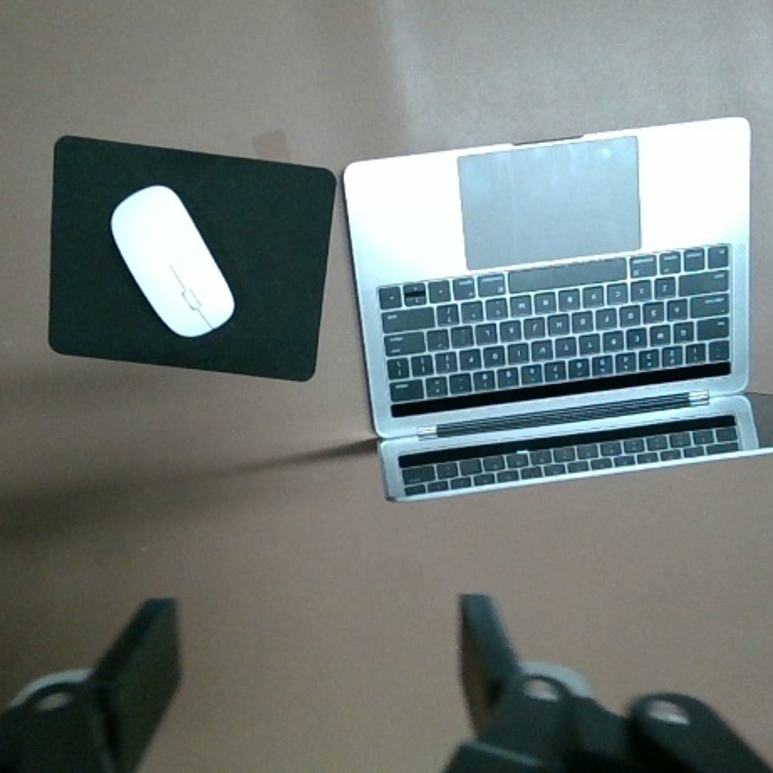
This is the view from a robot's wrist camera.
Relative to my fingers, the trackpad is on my right.
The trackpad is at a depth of 0.485m.
